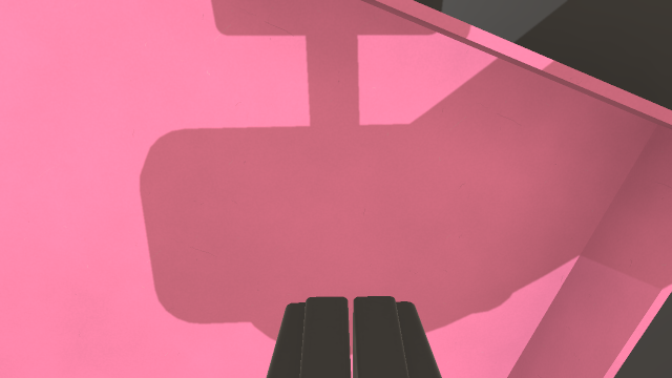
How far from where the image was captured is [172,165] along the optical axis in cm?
17.8

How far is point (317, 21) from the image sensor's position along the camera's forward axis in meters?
0.16

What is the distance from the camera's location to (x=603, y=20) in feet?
0.57

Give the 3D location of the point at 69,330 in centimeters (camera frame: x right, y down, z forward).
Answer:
(-10.0, 5.3, 19.7)

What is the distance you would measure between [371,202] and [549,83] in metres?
0.07

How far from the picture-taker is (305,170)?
0.594 feet

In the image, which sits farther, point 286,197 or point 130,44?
point 286,197

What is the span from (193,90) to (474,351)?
5.79 inches

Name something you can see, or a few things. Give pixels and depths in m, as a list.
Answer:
- tray (315, 189): 0.184 m

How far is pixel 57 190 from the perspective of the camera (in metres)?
0.18

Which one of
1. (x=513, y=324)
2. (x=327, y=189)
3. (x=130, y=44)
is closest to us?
(x=130, y=44)

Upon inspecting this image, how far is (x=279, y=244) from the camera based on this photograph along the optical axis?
0.19 meters

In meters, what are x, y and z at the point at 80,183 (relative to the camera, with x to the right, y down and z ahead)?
(-0.087, -0.002, 0.178)

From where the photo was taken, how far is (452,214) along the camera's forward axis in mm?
190

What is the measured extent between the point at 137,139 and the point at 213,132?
0.03m

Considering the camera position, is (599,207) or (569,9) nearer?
(569,9)

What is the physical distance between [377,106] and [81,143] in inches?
3.88

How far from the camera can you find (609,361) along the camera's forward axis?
169 millimetres
